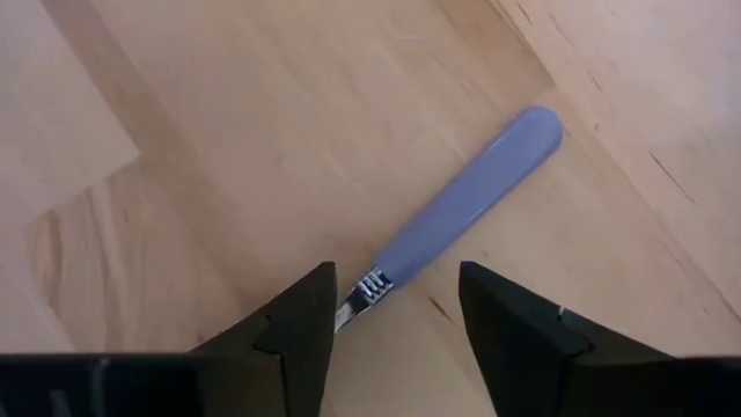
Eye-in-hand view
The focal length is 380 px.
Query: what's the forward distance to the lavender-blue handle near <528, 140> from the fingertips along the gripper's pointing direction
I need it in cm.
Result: 3.7 centimetres
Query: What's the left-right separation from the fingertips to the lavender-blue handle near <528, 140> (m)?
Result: 0.047 metres right
